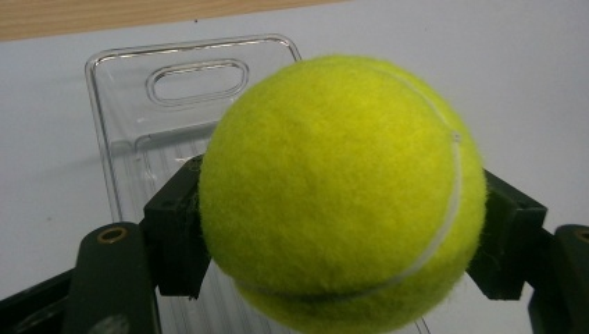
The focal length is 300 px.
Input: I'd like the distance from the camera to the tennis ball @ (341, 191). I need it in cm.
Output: about 5.7cm
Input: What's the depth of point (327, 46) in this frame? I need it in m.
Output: about 0.279m
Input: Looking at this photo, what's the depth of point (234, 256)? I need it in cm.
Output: about 6.6cm
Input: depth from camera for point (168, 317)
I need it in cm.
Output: about 17.3cm
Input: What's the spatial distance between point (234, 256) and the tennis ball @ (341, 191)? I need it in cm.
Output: about 2.8cm
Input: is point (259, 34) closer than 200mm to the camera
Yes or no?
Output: no
